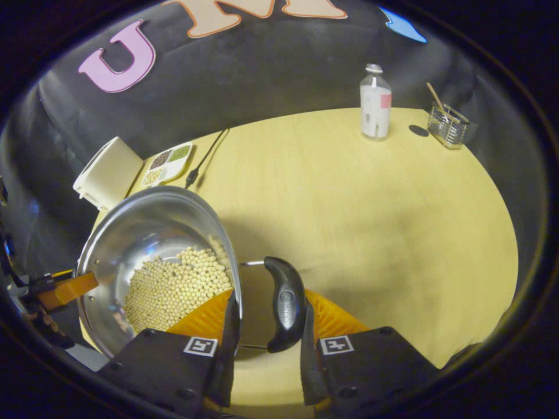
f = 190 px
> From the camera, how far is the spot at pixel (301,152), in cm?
35.4
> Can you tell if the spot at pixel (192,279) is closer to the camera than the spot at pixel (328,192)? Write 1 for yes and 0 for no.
1
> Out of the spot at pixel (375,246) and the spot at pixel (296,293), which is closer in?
spot at pixel (296,293)
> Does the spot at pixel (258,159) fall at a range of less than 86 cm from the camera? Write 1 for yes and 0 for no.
1
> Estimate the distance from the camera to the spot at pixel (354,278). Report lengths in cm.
20.5
